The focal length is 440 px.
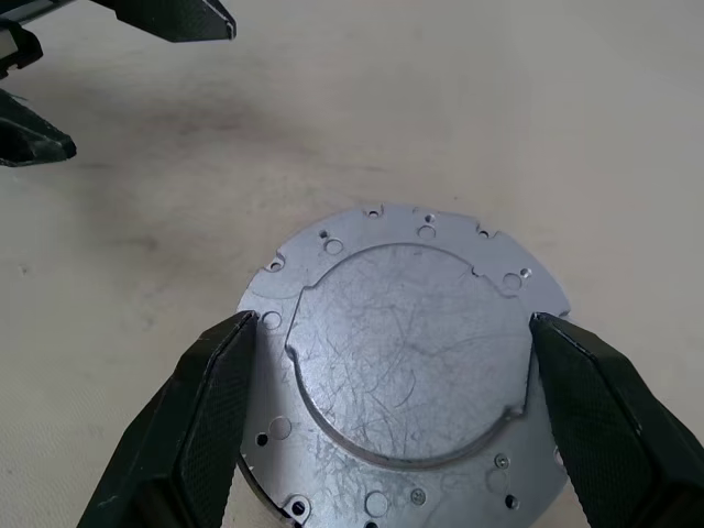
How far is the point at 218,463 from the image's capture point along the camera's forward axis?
0.073 m

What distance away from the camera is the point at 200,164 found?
189 millimetres

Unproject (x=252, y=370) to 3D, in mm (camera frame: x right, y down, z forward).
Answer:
(-21, 24, 97)

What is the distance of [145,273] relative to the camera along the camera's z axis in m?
0.155

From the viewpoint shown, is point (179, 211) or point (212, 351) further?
point (179, 211)

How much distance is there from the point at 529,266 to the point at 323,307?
0.175 ft

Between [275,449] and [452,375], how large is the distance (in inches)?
1.60

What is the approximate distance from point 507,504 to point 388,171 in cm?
13.6

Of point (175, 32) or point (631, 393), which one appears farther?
point (175, 32)

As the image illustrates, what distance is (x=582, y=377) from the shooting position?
79 millimetres

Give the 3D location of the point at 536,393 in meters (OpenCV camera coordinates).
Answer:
(0.041, 0.028, 0.094)

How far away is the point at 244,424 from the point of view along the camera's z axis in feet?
0.298

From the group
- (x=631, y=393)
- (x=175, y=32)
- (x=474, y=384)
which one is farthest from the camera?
(x=175, y=32)

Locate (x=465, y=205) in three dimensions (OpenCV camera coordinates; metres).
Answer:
(0.049, -0.024, 0.178)

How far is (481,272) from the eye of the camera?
0.109 m

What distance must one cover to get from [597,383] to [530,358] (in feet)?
0.078

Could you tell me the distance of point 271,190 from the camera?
0.597ft

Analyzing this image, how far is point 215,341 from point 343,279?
35 mm

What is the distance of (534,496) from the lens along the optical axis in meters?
0.085

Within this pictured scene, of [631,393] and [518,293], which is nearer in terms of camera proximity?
[631,393]

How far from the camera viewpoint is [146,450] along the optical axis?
0.203 feet

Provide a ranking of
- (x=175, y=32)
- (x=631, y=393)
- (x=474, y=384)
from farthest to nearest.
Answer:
1. (x=175, y=32)
2. (x=474, y=384)
3. (x=631, y=393)

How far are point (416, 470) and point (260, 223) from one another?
0.113 m
